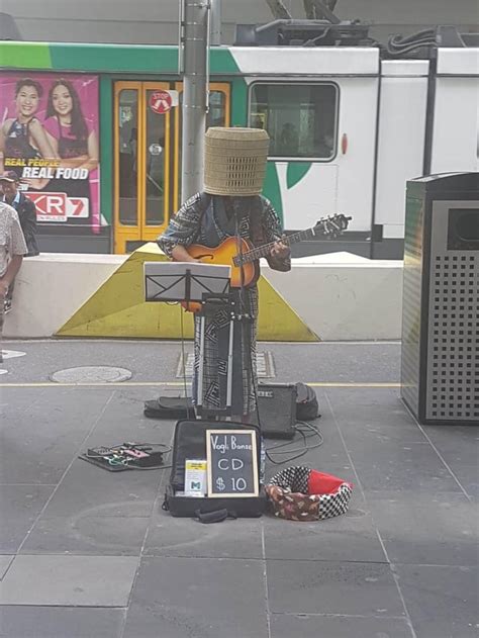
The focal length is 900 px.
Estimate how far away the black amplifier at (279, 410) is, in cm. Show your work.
Edge pixels: (276, 383), (276, 438)
Real span ≈ 39.4 cm
Apparent span = 438 − 383 = 55 px
Depth = focal length × real span / apparent span = 900 × 39.4 / 55 = 644.7 cm
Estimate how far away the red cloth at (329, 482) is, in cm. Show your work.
Edge pixels: (307, 482), (350, 484)
Real span ≈ 24.3 cm
Apparent span = √((350 − 307)² + (484 − 482)²) = 43 px
Depth = focal length × real span / apparent span = 900 × 24.3 / 43 = 508.6 cm
